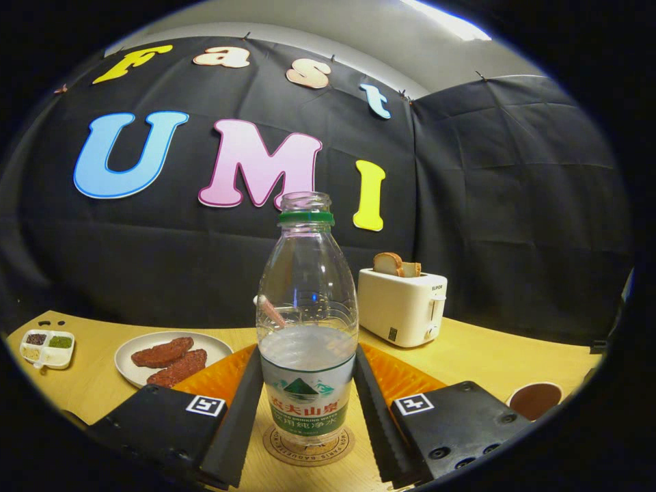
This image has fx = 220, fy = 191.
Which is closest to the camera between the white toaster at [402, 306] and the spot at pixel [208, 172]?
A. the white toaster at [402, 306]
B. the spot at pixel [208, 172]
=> A.
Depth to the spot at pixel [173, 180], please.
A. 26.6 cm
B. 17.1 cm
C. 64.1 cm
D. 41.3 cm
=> D.
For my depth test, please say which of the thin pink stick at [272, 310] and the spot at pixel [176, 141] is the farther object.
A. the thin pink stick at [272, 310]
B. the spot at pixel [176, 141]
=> B.
